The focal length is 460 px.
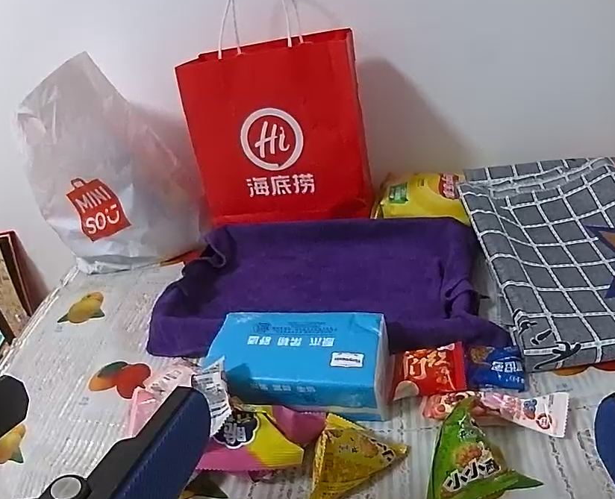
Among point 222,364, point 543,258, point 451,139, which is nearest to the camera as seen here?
point 222,364

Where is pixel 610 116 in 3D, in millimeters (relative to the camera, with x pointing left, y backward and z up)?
(-471, -592, 220)

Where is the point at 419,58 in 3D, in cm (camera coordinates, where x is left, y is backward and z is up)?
(-15.2, -61.2, 27.9)

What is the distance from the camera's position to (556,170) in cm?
57.0

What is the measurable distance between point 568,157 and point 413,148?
10.03 inches

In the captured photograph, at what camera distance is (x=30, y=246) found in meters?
0.91

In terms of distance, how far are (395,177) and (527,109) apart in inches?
9.09

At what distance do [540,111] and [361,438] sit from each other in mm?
557

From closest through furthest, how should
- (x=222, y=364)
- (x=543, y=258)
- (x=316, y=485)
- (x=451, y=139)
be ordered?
1. (x=316, y=485)
2. (x=222, y=364)
3. (x=543, y=258)
4. (x=451, y=139)

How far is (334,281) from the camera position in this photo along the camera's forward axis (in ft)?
1.82

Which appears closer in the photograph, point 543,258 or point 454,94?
point 543,258

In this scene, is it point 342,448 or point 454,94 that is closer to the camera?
point 342,448

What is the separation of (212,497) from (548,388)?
0.31 m

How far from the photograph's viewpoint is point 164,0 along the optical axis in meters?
0.62

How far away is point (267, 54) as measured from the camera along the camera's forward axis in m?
0.52

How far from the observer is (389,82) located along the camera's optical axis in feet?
2.09

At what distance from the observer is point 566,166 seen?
22.37 inches

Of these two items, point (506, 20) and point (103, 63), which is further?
point (103, 63)

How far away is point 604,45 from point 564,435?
1.886ft

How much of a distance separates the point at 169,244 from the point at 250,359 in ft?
1.10

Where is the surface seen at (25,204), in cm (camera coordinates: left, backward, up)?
(61.9, -85.6, 9.9)

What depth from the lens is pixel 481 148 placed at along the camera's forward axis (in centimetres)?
66.3

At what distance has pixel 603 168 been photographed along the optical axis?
0.52m
